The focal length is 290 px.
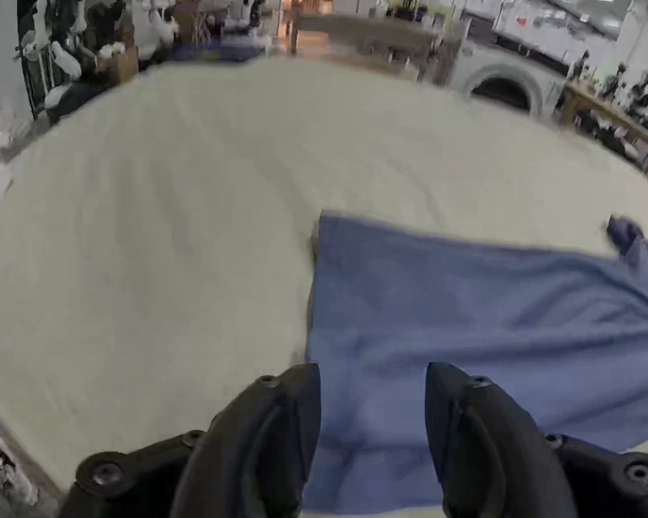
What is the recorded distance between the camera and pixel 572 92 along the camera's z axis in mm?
897

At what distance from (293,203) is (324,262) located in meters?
0.09

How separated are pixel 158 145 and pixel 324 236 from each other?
30.9cm

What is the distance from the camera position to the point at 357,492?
144 millimetres

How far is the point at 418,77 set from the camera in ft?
4.47

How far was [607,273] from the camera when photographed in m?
0.26

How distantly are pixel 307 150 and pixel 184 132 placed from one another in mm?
207

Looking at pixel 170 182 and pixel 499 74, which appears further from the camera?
pixel 499 74

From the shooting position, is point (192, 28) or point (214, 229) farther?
point (192, 28)

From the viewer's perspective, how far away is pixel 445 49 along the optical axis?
1078 millimetres

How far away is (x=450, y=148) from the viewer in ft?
1.46

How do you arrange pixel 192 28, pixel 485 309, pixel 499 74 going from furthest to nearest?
pixel 192 28, pixel 499 74, pixel 485 309

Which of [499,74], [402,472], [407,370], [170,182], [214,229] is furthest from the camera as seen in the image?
[499,74]

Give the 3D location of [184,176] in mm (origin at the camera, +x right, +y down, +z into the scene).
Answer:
(-177, -99, 327)

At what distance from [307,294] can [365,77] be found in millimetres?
763

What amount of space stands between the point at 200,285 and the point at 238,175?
0.16 metres

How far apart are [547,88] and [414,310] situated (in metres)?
1.50

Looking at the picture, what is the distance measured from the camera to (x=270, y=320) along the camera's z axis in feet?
0.72

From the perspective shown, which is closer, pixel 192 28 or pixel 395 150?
pixel 395 150

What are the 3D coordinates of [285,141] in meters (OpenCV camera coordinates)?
(-0.060, -0.170, 0.396)

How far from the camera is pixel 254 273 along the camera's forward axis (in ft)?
0.81

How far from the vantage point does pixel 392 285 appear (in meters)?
0.24

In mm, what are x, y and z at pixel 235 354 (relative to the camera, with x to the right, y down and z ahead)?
(-66, 70, 200)
